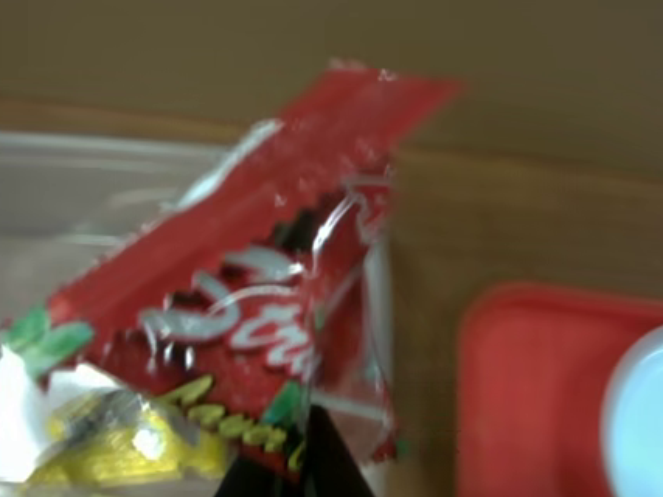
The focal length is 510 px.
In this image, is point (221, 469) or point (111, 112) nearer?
point (221, 469)

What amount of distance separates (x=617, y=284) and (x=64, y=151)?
1.220ft

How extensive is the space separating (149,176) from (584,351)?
11.71 inches

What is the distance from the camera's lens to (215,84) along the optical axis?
38.4 centimetres

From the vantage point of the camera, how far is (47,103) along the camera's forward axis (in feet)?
1.33

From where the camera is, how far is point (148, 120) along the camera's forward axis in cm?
40.3

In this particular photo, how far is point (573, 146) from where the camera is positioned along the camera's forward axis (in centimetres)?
41.7

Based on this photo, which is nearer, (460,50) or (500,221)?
(460,50)

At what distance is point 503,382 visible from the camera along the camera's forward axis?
0.33 meters

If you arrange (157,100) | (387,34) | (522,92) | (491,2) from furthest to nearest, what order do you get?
(157,100)
(522,92)
(387,34)
(491,2)

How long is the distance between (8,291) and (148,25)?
0.20 metres

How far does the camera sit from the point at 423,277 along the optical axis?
0.36 metres

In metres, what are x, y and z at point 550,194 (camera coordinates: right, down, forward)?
(0.167, -0.041, 0.396)

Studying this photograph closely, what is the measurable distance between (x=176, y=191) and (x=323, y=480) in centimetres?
25.9

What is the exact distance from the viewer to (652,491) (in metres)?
0.30

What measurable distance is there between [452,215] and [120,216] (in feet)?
0.78

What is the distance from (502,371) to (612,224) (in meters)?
0.15

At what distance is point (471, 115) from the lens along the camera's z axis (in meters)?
0.39

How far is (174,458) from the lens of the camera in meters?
0.29

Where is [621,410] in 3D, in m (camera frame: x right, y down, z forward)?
(0.180, 0.101, 0.322)

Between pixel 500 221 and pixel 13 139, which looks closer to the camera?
pixel 13 139

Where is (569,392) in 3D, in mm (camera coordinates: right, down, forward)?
(150, 91, 327)

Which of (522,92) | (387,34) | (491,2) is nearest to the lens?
(491,2)
